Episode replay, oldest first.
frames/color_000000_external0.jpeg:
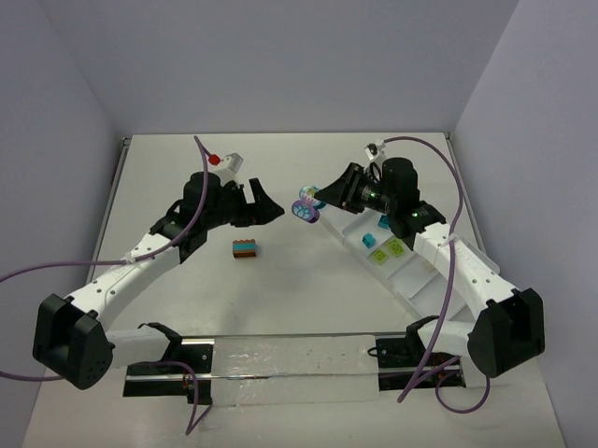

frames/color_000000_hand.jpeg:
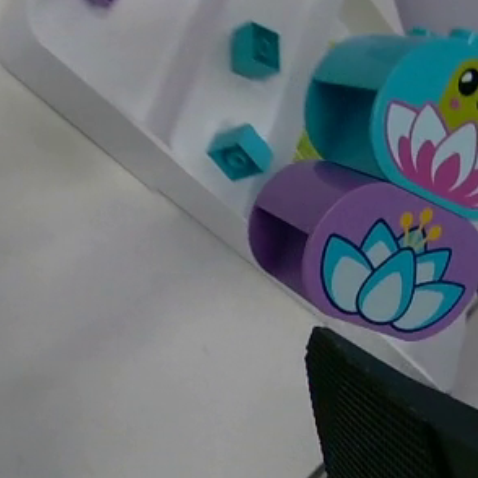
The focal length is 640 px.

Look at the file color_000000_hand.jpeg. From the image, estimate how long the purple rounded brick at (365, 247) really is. 6.7 cm.
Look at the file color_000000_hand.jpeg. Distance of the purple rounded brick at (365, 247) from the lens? 16.3 cm.
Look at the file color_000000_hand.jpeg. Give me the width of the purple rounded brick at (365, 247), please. 3.7 cm.
